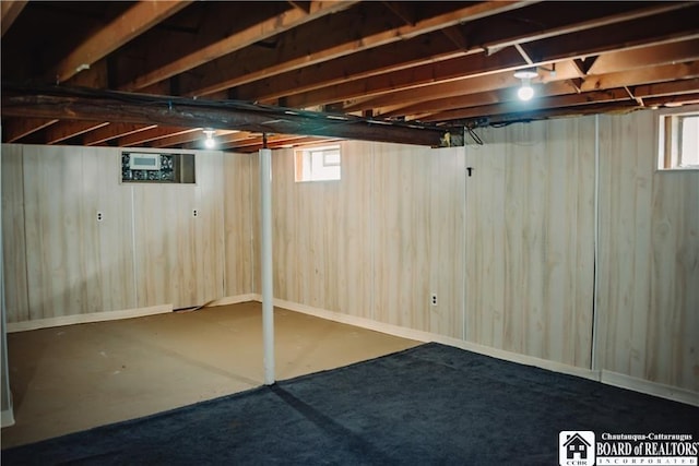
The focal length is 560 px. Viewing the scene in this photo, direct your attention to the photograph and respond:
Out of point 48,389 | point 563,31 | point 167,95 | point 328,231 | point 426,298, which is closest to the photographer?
point 563,31

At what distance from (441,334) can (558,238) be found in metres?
1.53

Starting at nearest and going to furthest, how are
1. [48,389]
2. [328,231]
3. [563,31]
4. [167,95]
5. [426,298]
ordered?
[563,31], [167,95], [48,389], [426,298], [328,231]

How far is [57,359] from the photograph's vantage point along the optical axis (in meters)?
5.07

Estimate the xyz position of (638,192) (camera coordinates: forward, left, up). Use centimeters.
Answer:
(407, -211, 30)

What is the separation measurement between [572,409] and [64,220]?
561cm

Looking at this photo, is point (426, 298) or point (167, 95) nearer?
point (167, 95)

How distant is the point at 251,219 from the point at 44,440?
476 centimetres

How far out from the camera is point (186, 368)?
187 inches

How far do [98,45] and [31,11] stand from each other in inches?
14.2

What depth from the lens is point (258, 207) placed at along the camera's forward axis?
7.86m

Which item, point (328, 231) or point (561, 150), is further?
point (328, 231)

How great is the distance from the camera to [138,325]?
6391 millimetres

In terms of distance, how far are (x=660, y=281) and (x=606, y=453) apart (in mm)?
1418

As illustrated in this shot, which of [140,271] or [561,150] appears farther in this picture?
[140,271]

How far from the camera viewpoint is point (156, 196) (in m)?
7.02

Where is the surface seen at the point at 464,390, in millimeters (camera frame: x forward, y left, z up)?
(4156, -859, -1172)

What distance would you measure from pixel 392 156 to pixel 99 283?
378 cm

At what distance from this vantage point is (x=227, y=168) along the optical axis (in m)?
7.61

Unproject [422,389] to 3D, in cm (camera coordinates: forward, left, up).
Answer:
(419, -55, -117)

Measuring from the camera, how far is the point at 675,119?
3.96 m

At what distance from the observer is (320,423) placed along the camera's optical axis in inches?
140

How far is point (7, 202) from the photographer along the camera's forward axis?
19.8ft
